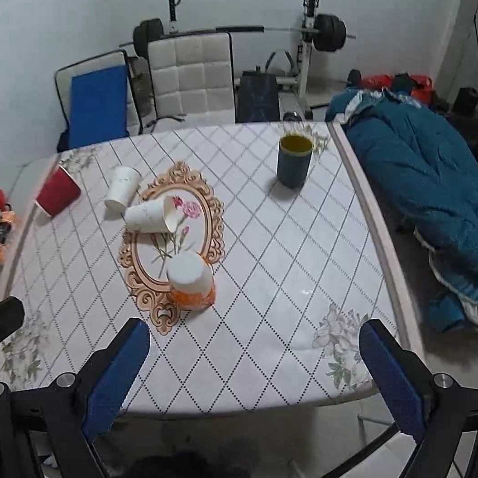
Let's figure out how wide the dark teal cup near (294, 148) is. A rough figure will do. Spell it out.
Sixty-four millimetres.
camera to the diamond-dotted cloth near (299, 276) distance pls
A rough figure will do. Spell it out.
Four hundred ninety-one millimetres.
